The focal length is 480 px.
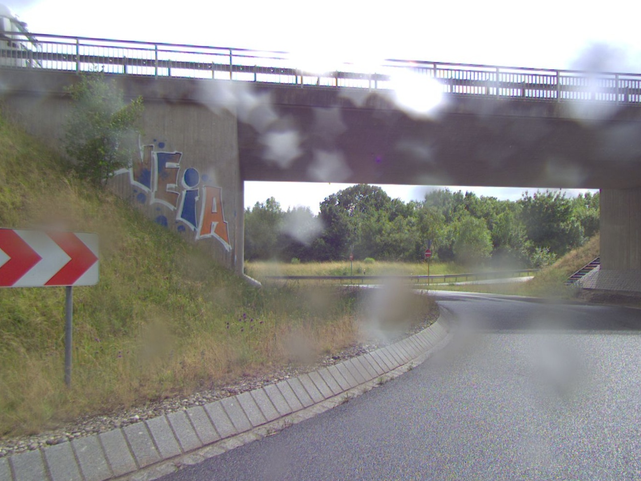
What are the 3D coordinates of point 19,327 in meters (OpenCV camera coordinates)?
(-4.04, 1.12, 6.43)

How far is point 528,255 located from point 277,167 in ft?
191

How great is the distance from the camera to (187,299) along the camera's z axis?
910 centimetres

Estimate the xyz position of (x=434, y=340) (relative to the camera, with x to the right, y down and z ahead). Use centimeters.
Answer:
(199, 169, 839)

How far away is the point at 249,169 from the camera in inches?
855

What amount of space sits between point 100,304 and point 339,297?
24.3ft

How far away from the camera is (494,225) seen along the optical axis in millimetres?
72678

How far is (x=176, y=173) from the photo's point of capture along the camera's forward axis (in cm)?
1442

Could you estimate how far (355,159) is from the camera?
1937cm

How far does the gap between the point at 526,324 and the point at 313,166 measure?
1247 centimetres

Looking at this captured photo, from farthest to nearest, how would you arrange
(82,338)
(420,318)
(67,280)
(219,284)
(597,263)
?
(597,263), (219,284), (420,318), (82,338), (67,280)

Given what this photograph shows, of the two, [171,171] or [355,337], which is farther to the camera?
[171,171]

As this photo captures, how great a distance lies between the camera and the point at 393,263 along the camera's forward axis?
56431 mm

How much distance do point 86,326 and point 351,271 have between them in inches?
1840

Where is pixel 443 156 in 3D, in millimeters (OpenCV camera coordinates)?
(4756, -3087, 18713)

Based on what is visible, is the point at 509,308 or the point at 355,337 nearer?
the point at 355,337

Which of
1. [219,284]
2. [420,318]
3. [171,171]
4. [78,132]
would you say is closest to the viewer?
[420,318]

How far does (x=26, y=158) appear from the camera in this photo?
10705 mm

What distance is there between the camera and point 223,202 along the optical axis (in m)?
14.6

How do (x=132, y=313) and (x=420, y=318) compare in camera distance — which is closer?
(x=132, y=313)

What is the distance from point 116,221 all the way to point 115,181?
3881 mm

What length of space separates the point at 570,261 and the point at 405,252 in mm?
36245

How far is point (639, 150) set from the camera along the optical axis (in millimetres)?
18332
